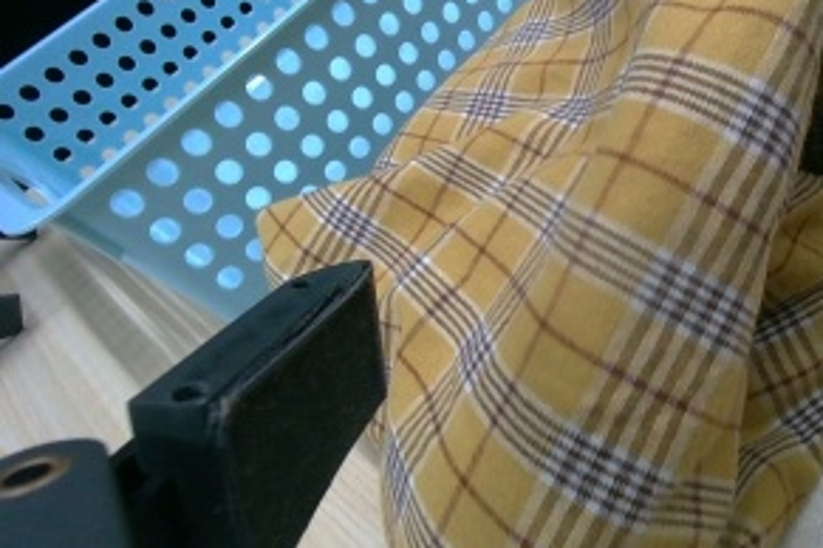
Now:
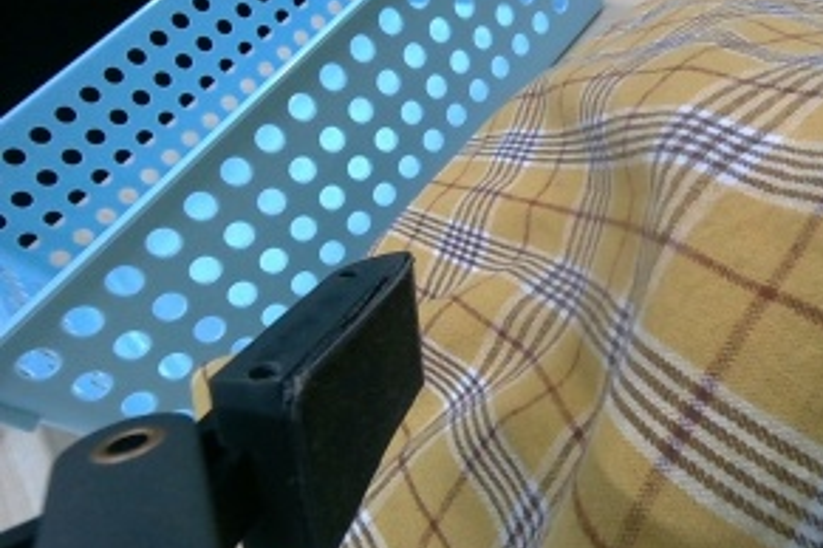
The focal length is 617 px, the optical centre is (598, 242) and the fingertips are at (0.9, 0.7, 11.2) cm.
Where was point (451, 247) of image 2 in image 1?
[477, 108]
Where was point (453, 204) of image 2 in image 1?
[478, 78]
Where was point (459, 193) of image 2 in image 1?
[482, 71]
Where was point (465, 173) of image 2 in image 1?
[485, 60]
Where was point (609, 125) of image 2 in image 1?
out of view
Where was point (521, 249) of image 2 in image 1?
[537, 99]
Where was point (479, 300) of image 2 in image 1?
[508, 126]
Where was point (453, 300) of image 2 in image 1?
[487, 130]
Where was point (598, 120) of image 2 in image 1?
out of view
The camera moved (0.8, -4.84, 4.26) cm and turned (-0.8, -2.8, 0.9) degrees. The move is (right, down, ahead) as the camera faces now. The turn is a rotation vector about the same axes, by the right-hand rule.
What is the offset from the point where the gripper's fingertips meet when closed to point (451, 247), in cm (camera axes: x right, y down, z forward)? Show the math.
Match in image 1: (477, 108)
Lens distortion: small
Corrected for the turn = (477, 108) rotated by (0.8, 2.8, -0.9) degrees = (506, 102)
Disparity in y = 102 − 247 = -145 px
Pixels from centre = 102 − 242 = -140 px
Depth = (focal length × move down − pixels from centre × move ahead) ÷ disparity = (617 × (-4.84) − (-140) × 4.26) ÷ (-145) = (-2986.28 − (-596.4)) ÷ (-145) = -2389.88 ÷ (-145) = 16.5 cm
Right of the camera = (x − centre x) × depth ÷ focal length = (451 − 598) × 16.5 ÷ 617 = -3.9 cm
Down from the camera = (y − centre y) × depth ÷ focal length = (247 − 242) × 16.5 ÷ 617 = 0.1 cm
Offset = (right, down, depth) − fingertips = (-3.9, 0.1, 16.5) − (0.9, 0.7, 11.2) = (-4.8, -0.6, 5.3) cm
Between the fingers? no
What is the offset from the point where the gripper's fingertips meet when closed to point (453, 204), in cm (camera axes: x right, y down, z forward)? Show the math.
Match in image 1: (478, 78)
Lens distortion: small
Corrected for the turn = (478, 78) rotated by (0.8, 2.8, -0.9) degrees = (506, 72)
Disparity in y = 72 − 204 = -132 px
Pixels from centre = 72 − 242 = -170 px
Depth = (focal length × move down − pixels from centre × move ahead) ÷ disparity = (617 × (-4.84) − (-170) × 4.26) ÷ (-132) = (-2986.28 − (-724.2)) ÷ (-132) = -2262.08 ÷ (-132) = 17.1 cm
Right of the camera = (x − centre x) × depth ÷ focal length = (453 − 598) × 17.1 ÷ 617 = -4.0 cm
Down from the camera = (y − centre y) × depth ÷ focal length = (204 − 242) × 17.1 ÷ 617 = -1.1 cm
Offset = (right, down, depth) − fingertips = (-4.0, -1.1, 17.1) − (0.9, 0.7, 11.2) = (-4.9, -1.8, 5.9) cm
Between the fingers? no
